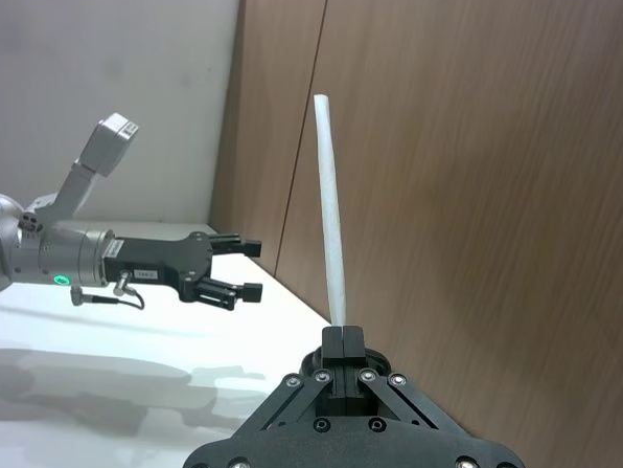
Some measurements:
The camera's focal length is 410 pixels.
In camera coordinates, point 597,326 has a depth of 37.0 centimetres.
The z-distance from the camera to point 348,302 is 65.0 centimetres.
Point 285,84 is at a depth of 79.8 centimetres.
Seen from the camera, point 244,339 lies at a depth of 58.7 centimetres.
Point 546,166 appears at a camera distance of 40.7 centimetres.
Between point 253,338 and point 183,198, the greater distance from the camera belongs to point 183,198.
